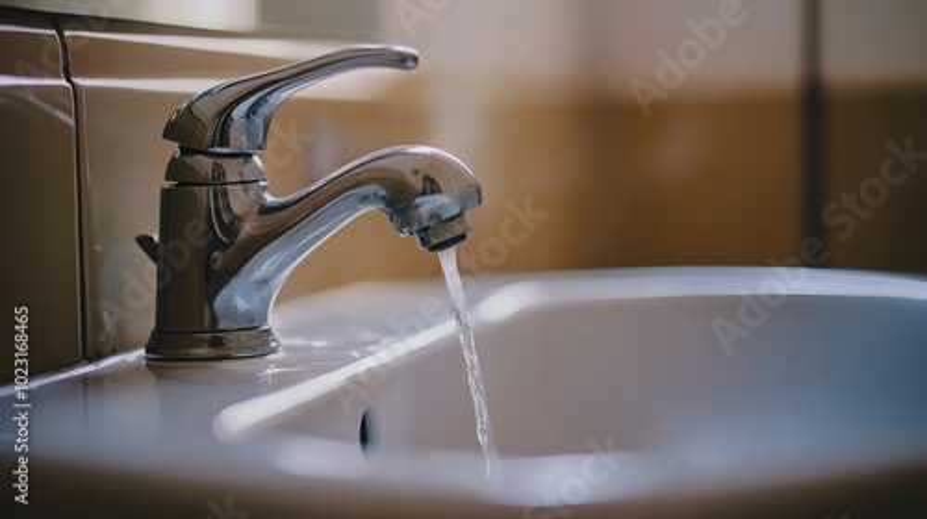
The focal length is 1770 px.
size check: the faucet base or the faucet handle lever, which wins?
The faucet handle lever.
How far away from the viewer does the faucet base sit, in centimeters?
70 centimeters.
